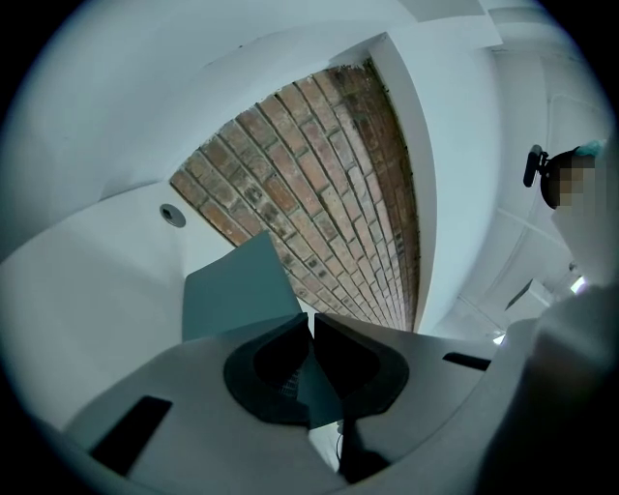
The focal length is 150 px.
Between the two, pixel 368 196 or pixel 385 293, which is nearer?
pixel 368 196

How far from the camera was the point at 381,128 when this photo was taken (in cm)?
39.7

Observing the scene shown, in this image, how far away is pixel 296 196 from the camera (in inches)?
16.58

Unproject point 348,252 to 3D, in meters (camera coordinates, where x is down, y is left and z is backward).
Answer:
(0.038, -0.164, -0.606)

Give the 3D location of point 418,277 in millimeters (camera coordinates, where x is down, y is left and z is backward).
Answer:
(277, -873, -1007)

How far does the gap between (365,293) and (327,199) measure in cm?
63.1

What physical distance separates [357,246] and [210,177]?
0.573 meters

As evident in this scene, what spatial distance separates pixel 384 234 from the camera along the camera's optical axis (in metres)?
0.636

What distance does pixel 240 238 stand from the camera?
1.376 feet

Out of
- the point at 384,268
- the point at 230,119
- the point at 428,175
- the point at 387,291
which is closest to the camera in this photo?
the point at 230,119

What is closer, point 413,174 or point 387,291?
point 413,174

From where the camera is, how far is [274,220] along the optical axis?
1.418 feet

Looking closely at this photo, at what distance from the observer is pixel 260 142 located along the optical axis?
321mm

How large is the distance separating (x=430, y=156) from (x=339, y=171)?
31.0 centimetres

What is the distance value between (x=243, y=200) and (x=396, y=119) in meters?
0.592

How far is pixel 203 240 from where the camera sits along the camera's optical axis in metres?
0.306

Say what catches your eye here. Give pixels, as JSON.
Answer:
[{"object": "green cover", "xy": [237, 291]}]

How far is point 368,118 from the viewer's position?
1.214 ft
